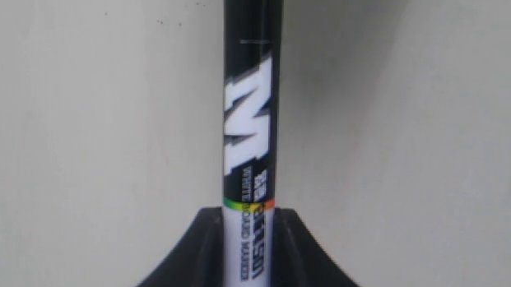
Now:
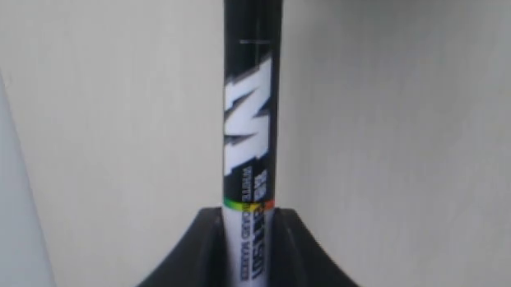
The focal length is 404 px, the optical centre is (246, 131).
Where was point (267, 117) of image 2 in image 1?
moved
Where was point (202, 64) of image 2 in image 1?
out of view
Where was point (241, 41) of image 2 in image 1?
moved
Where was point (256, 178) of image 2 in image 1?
moved
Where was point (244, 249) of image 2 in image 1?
moved
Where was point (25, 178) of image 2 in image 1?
out of view
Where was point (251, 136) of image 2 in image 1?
moved
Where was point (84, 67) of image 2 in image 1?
out of view
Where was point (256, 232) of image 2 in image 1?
moved
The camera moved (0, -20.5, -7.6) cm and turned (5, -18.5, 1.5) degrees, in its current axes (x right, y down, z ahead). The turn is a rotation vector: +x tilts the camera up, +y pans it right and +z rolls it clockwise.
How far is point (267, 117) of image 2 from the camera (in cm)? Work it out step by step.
Same point in image 1: it moved, so can't triangulate
Depth by eye ~ 9.0 cm
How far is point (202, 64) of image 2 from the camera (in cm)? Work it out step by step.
Same point in image 1: out of view, so can't triangulate
Depth by eye ~ 16.7 cm
